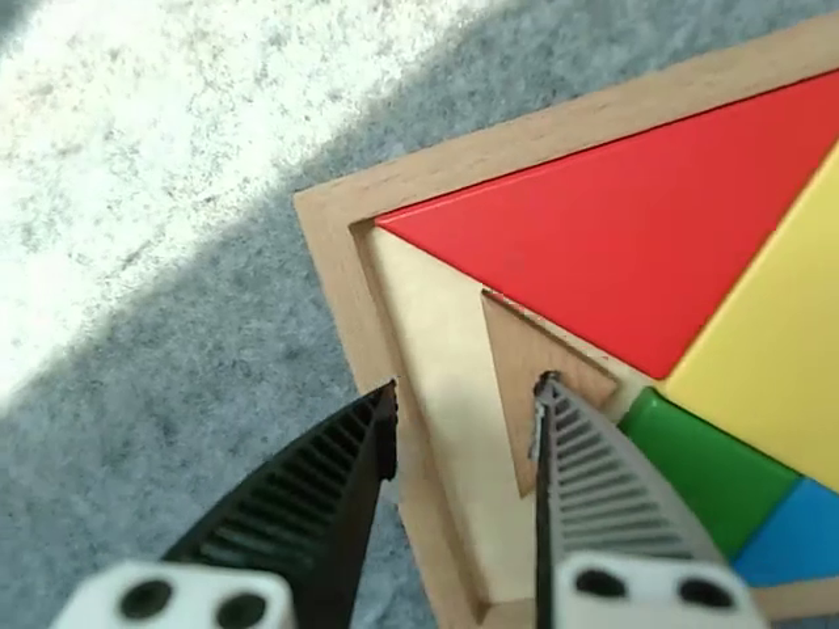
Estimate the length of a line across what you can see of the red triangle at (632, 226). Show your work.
True span ~ 4.4 cm
Opposite edges: (607, 145), (676, 362)
Apparent span = sqrt((676 - 607)**2 + (362 - 145)**2) = 228 px
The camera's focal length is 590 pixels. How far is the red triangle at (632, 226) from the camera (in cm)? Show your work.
Depth = focal length * true span / apparent span = 590 * 4.4 / 228 = 11.4 cm
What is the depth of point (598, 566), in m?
0.075
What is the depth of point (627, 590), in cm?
7.3
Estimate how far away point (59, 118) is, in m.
0.122
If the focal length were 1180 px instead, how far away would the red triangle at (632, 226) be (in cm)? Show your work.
Depth = focal length * true span / apparent span = 1180 * 4.4 / 228 = 22.8 cm
